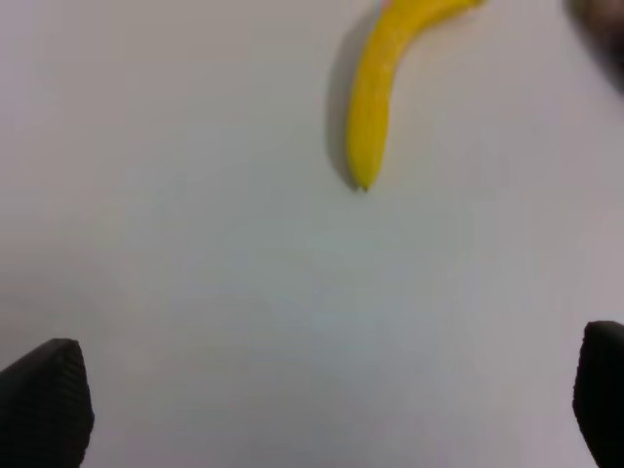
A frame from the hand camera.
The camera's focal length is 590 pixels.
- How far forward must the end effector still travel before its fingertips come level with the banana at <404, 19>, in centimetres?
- 35.1 centimetres
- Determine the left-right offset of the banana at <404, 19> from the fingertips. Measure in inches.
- 2.5 inches right
